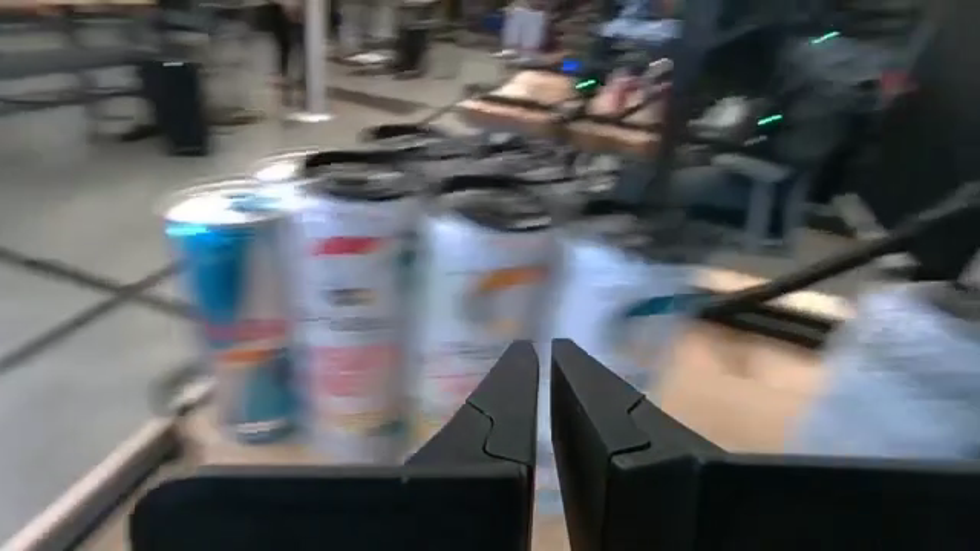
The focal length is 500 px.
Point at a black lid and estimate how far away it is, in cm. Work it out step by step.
Location: (356, 175)
Edge pixels: (305, 175), (406, 175)
Size in pixels = 406 - 305 = 101 px
Physical size: about 3.9 cm
Depth = focal length * physical size / size in pixels = 500 * 3.9 / 101 = 19.3 cm
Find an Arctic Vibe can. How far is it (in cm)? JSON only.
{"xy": [487, 238], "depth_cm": 17.2}
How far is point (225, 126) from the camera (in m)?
3.67
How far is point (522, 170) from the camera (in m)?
0.23
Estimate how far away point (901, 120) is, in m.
3.02
